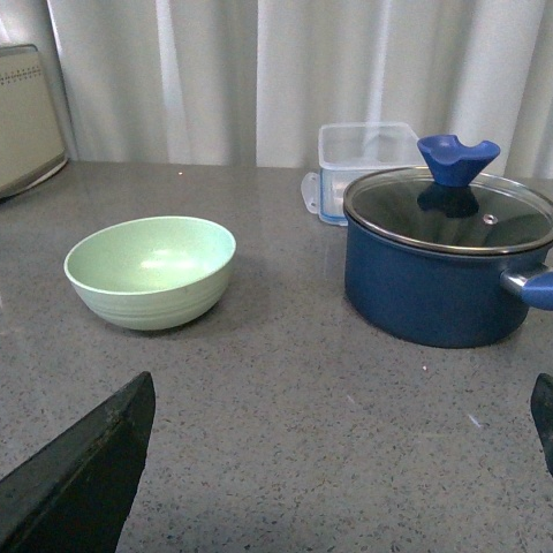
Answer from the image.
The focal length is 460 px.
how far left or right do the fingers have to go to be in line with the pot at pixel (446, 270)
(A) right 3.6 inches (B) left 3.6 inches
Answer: A
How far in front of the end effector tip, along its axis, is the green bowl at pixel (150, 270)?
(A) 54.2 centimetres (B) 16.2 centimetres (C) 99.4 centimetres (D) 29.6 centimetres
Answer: D
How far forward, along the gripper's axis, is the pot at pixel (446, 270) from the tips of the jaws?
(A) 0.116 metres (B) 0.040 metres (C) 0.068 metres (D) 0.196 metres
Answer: D
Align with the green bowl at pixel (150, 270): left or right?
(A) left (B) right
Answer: A
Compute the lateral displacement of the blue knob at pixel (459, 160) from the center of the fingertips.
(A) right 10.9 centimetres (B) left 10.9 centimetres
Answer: A
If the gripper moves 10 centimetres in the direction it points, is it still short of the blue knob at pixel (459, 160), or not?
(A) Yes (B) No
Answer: A
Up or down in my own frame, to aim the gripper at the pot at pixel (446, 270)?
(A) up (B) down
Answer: B
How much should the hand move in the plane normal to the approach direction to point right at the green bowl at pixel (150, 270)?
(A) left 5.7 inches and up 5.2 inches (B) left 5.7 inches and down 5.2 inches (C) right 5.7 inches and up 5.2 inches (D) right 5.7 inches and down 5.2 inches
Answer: B
